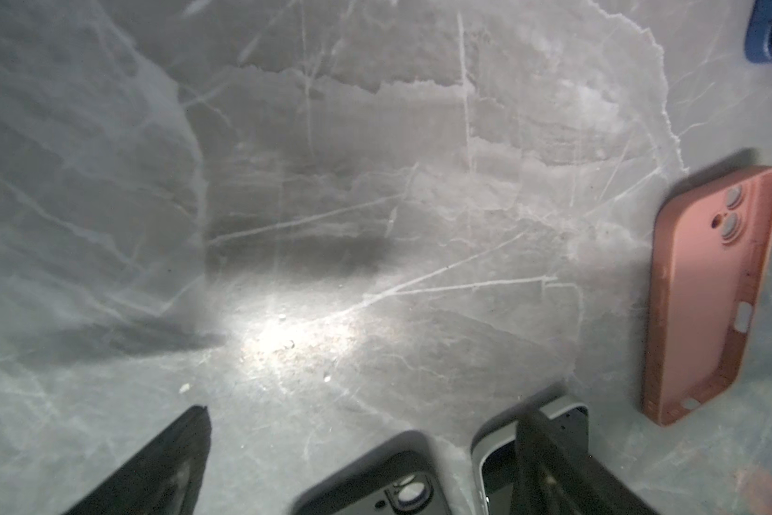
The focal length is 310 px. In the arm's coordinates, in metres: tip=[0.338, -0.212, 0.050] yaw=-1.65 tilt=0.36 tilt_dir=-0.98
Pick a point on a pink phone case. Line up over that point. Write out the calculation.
Pink phone case: pixel (714, 229)
Spot straight below the gripper: (335, 353)
Gap right in the picture ~ 0.217 m
Gap up in the picture ~ 0.039 m
Picture right, in the arm's axes = (cos(yaw), sin(yaw)) = (cos(-1.65), sin(-1.65)) = (-0.079, -0.997)
Picture up, in the arm's axes = (-sin(yaw), cos(yaw)) = (0.997, -0.079)
Move = gap right * picture right + gap up * picture up = 0.217 * (-0.079, -0.997) + 0.039 * (0.997, -0.079) = (0.022, -0.219) m
New position = tip + move = (0.338, -0.212) + (0.022, -0.219) = (0.360, -0.431) m
Distance to move = sqrt(0.022**2 + (-0.219)**2) = 0.220 m
Already lined up (within 0.02 m)? 0.220 >= 0.02, so no
